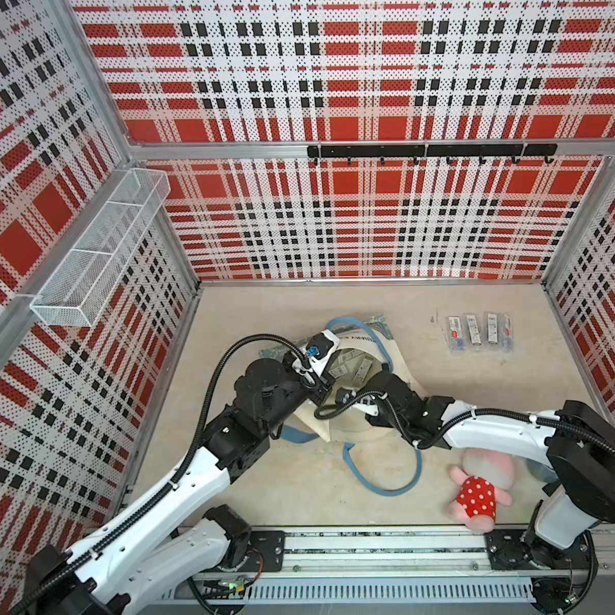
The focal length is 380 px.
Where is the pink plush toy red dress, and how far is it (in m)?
(477, 503), 0.749 m
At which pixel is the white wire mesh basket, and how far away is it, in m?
(76, 294), 0.694 m
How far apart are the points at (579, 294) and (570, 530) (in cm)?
75.3
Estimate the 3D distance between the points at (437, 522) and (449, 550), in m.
0.05
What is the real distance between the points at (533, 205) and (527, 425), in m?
0.78
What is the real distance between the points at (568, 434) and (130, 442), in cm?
96.8
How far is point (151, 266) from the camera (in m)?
1.05
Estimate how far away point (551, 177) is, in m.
0.99
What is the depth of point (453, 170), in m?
0.98
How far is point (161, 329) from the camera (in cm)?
109.6
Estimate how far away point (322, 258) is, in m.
1.23
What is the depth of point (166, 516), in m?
0.46
